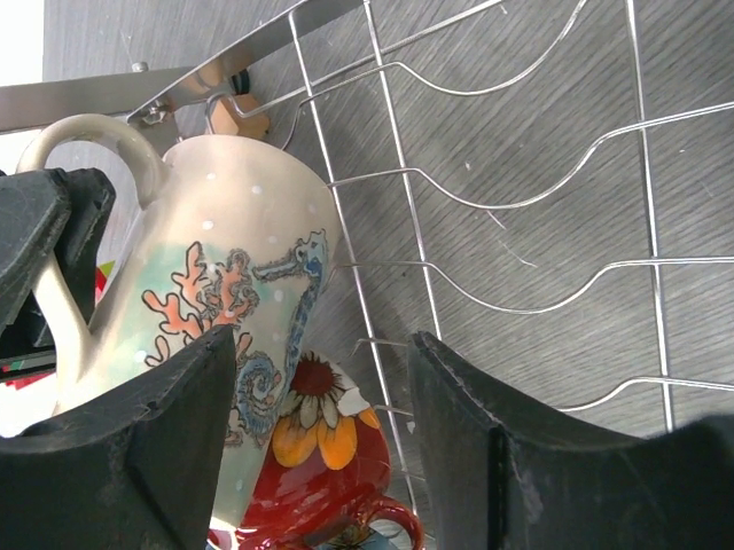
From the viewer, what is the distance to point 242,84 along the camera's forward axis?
11.77 inches

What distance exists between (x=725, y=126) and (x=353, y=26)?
6.32 inches

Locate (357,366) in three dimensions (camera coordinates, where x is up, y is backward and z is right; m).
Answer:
(-0.061, -0.330, -0.007)

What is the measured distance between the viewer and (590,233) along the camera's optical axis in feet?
0.67

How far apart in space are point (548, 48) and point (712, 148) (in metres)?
0.07

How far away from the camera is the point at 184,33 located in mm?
332

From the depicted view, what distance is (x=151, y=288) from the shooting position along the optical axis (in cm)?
16.5

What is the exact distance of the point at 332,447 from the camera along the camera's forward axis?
0.769 feet

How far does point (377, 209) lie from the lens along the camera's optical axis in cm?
27.2

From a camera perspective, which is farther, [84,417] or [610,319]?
[610,319]

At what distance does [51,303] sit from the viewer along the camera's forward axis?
15.7cm

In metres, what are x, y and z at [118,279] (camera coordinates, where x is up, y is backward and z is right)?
(-0.001, -0.170, -0.088)

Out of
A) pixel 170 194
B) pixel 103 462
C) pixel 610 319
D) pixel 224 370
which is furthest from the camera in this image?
pixel 610 319

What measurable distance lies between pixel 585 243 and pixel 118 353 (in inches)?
7.10

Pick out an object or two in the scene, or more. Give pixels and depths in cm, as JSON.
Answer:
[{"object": "red mug", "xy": [332, 470], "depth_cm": 23.3}, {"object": "cream mug", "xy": [228, 264], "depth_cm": 17.3}]

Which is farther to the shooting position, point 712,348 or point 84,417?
point 712,348

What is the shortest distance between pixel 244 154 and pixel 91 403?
12.3cm

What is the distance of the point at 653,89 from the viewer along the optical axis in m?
0.17
